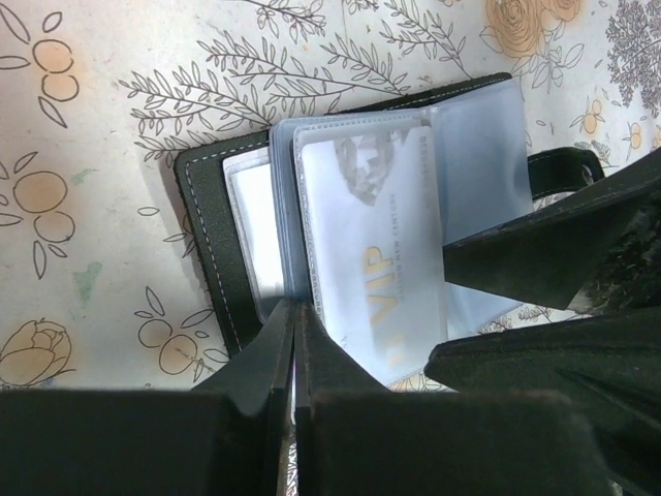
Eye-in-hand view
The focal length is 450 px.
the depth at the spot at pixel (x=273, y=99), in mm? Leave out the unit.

149

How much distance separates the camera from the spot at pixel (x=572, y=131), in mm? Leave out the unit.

240

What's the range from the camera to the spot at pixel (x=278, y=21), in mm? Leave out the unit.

149

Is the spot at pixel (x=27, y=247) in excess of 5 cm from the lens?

Yep

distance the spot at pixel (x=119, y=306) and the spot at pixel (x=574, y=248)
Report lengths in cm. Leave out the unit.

15.0

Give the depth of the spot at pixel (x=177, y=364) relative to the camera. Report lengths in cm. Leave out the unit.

13.6

